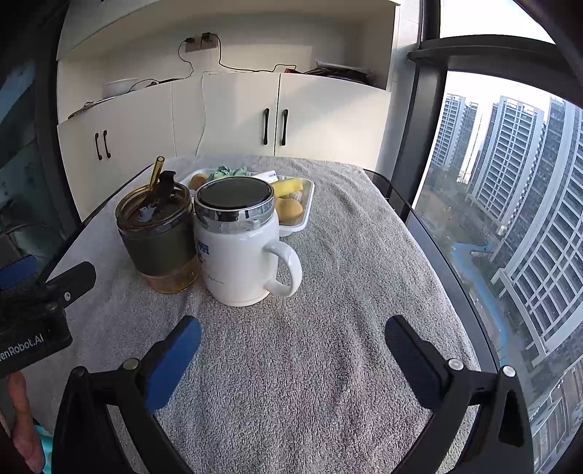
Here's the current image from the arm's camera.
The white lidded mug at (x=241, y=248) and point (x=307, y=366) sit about 12.8 cm from each other.
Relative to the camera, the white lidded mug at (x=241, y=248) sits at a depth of 18.9 cm.
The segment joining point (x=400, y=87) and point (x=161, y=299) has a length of 88.9 cm.
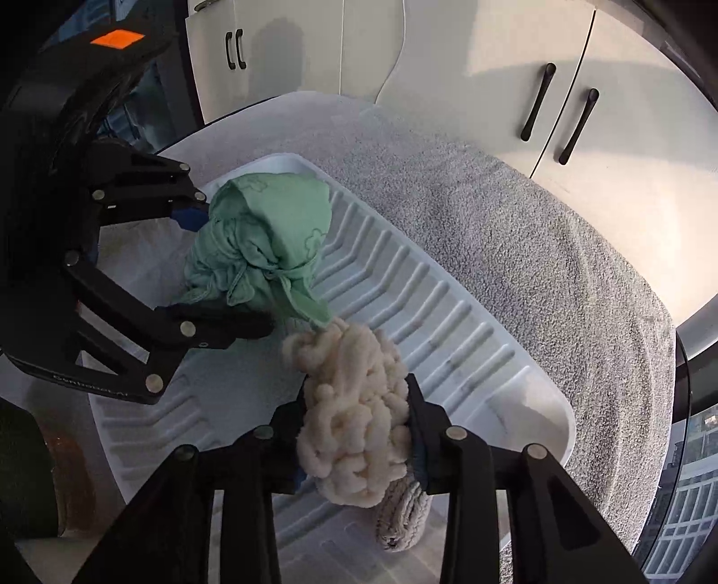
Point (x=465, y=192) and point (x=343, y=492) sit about 24.1 cm from each other.
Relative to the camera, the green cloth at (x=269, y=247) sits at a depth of 10.7 cm.
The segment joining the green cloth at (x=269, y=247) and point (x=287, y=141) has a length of 21.6 cm.
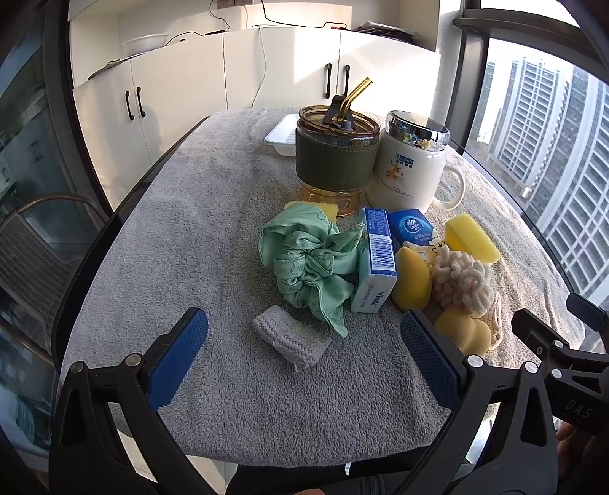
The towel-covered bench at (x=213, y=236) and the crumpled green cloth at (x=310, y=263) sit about 12.9 cm from each other.
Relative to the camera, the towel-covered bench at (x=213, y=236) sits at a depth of 24.3 cm.
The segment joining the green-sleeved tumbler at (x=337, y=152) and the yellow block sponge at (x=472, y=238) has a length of 14.8 cm.
